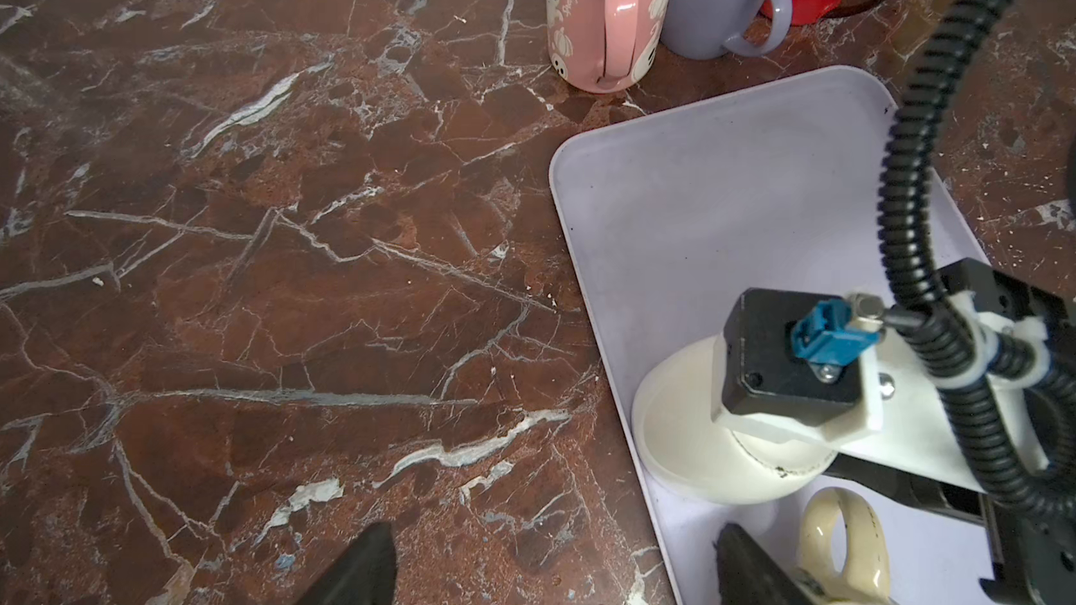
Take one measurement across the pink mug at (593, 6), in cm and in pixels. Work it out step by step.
Physical span ≈ 7.9 cm
Endpoints: (547, 6), (666, 6)
Apparent span = 666 - 547 = 119 px
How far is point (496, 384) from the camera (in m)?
0.283
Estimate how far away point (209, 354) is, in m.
0.288
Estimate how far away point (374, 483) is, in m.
0.267
